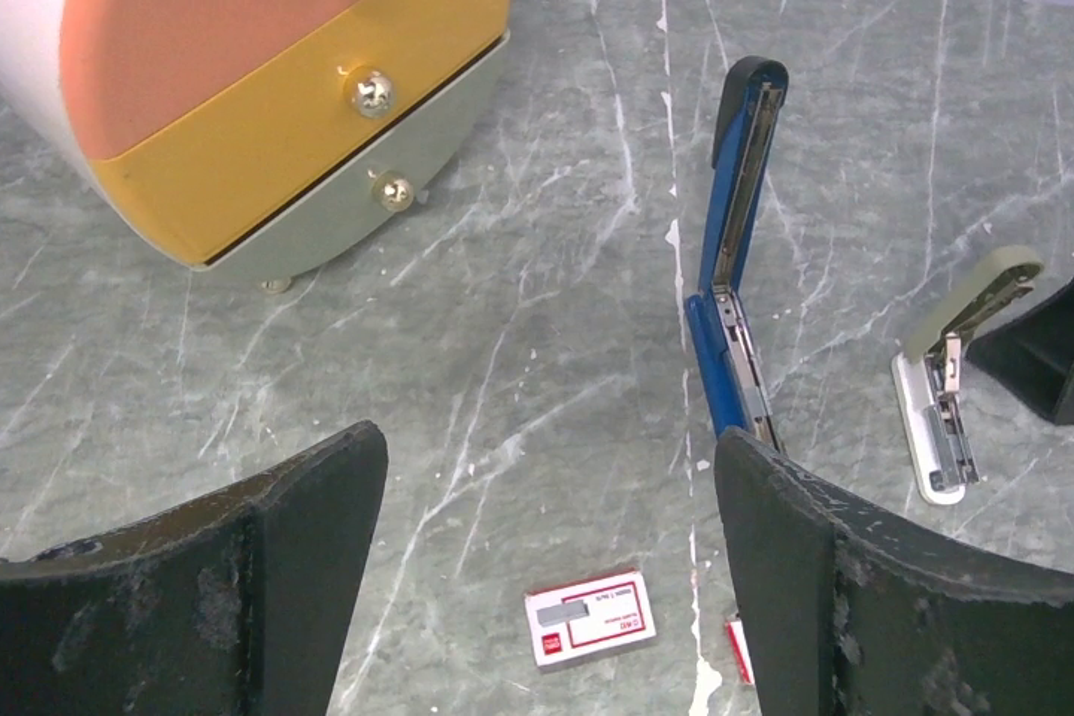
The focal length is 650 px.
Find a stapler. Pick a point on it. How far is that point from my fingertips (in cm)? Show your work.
Where the fingertips would meet: pixel (547, 437), depth ≈ 14.9 cm
Stapler: pixel (1000, 282), depth ≈ 36.6 cm
Ahead = object depth − fingertip depth = 36.6 − 14.9 = 21.7 cm
Right of the fingertips ≈ 25.1 cm
Down from the fingertips ≈ -6.3 cm
Distance = √(ahead² + right² + down²) = √(21.7² + 25.1² + (-6.3)²) = 33.8 cm
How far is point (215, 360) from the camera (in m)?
0.385
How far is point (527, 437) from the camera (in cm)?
39.9
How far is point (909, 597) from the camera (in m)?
0.064
